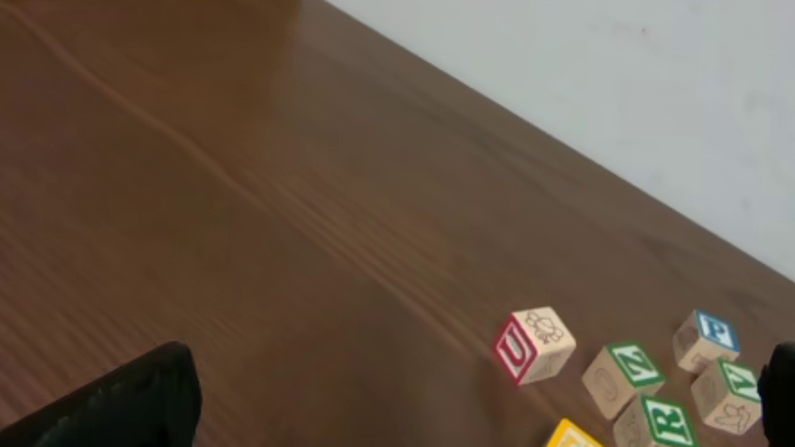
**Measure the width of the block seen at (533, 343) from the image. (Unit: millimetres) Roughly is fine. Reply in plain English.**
The block seen at (533, 343) is approximately 41 millimeters in width.

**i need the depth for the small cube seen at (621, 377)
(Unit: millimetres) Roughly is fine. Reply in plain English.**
The small cube seen at (621, 377) is at a depth of 327 millimeters.

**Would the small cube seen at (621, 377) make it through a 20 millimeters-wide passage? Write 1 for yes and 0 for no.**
0

